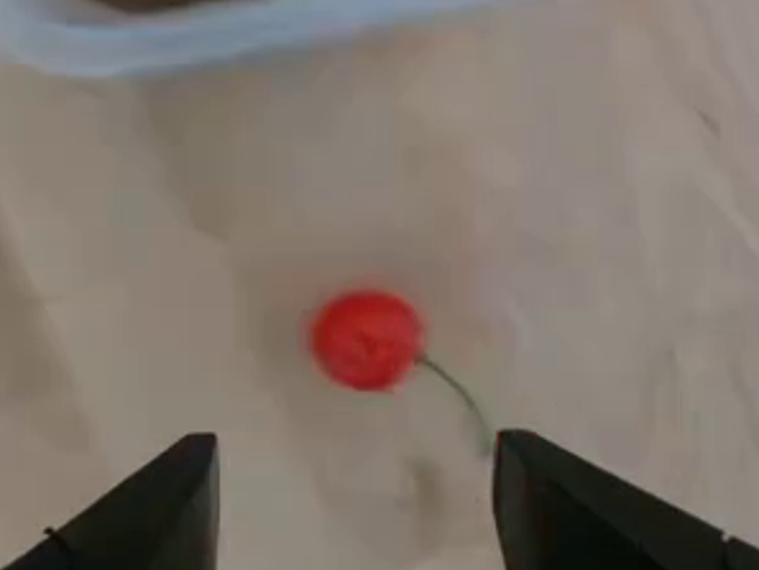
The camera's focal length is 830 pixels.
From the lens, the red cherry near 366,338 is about 0.193 m away.
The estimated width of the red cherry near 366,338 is 0.027 m.
